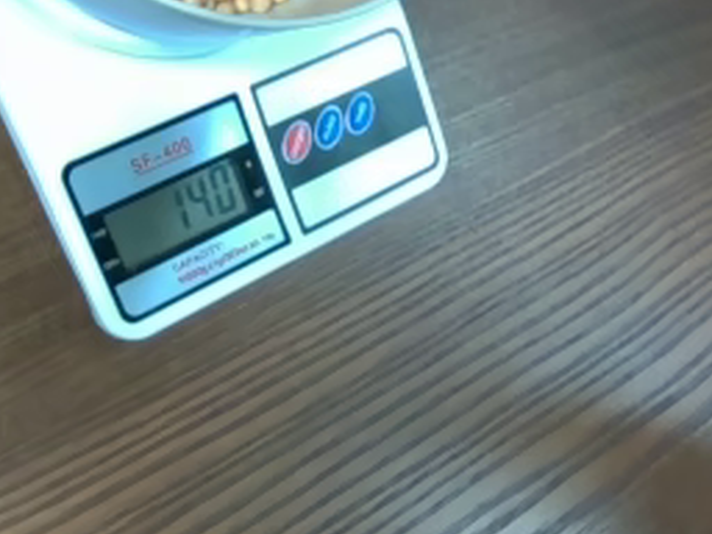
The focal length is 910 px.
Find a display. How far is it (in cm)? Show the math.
Position in the image: (190, 204)
Opposite edges: (114, 246), (240, 182)
Apparent size = sqrt((240 - 114)^2 + (246 - 182)^2) = 141 px
Real size ≈ 4.9 cm
Depth = focal length * real size / apparent size = 910 * 4.9 / 141 = 31.6 cm
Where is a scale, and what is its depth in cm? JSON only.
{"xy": [215, 151], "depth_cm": 30.2}
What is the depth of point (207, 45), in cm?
26.1
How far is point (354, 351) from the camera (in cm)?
34.6
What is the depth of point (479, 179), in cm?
37.2
